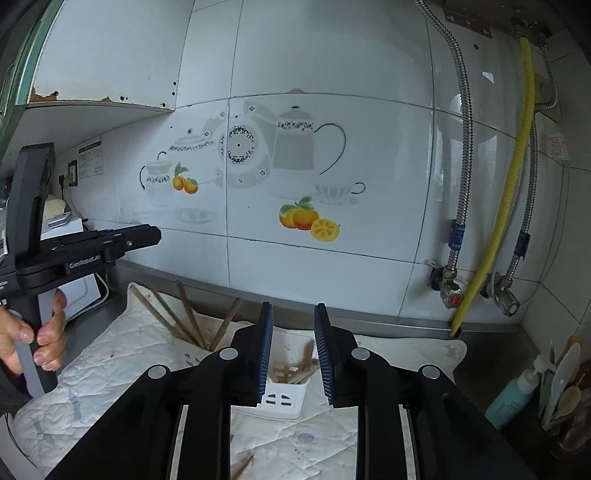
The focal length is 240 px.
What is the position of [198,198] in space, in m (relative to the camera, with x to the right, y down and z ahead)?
(-0.181, -0.079, 0.414)

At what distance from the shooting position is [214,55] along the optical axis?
0.32m

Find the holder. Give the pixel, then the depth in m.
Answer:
[287, 393], 0.265 m

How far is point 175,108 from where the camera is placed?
367mm

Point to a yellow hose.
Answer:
(509,182)

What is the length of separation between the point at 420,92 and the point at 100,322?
2.794 ft

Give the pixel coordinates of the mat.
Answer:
(100,365)

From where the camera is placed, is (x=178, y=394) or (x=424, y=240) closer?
(x=178, y=394)

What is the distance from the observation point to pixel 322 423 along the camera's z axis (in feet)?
0.94

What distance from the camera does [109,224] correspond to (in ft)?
1.66

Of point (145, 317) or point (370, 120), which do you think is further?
point (145, 317)

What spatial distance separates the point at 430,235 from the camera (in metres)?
0.34

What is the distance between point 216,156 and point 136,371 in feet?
1.43

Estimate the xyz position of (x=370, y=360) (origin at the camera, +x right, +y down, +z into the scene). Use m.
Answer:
(0.027, 0.042, 0.073)

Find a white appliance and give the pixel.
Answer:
(77, 289)

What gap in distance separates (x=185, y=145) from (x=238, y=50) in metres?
0.21

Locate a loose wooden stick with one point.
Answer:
(241, 469)

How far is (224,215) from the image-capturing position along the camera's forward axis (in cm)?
41.3

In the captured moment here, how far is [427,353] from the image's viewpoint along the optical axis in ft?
1.17

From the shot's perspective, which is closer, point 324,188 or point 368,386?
point 368,386

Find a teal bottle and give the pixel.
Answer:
(514, 396)

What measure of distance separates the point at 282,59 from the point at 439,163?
29.9cm

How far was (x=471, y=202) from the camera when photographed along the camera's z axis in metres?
0.30
